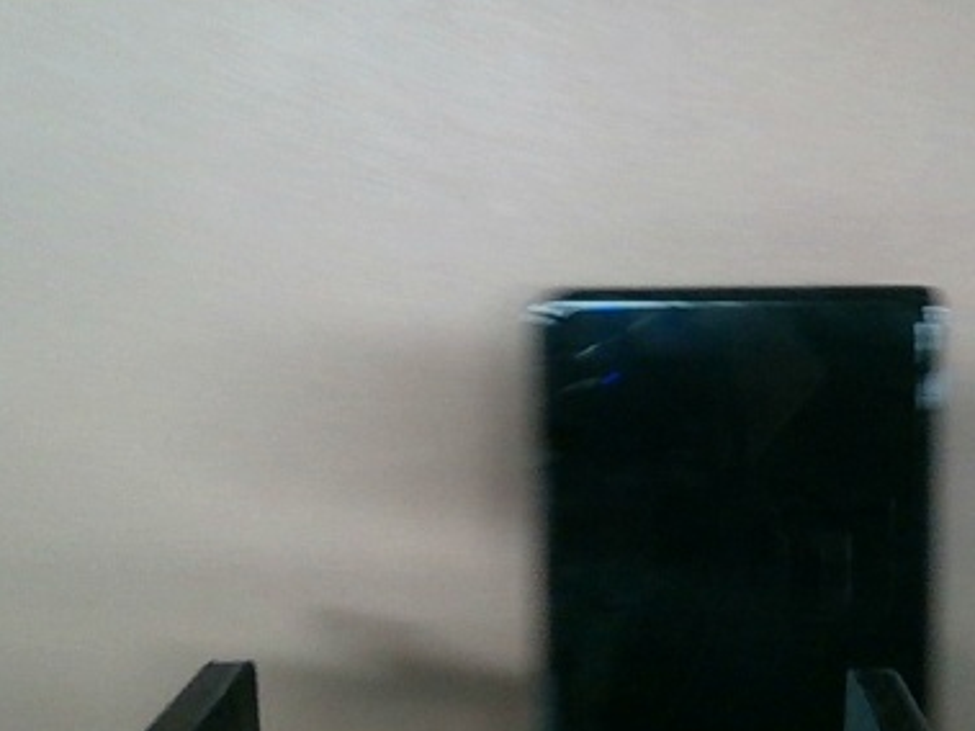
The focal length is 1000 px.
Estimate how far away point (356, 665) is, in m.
0.186
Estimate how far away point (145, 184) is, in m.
0.178
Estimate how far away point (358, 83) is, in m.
0.176
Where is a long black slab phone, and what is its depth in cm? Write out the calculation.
Pixel: (737, 585)
Opposite edges: (546, 603), (932, 603)
Size in pixels = 932 - 546 = 386 px
Physical size ≈ 6.1 cm
Depth = focal length · physical size / size in pixels = 1000 · 6.1 / 386 = 15.8 cm
